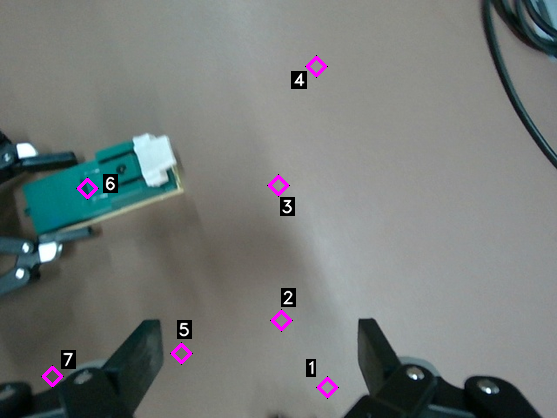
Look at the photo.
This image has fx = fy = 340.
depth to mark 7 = 0.29 metres
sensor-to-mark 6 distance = 0.27 metres
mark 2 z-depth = 0.29 metres
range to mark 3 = 0.30 metres
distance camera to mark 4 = 0.31 metres
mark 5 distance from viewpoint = 0.29 metres
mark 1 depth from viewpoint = 0.29 metres
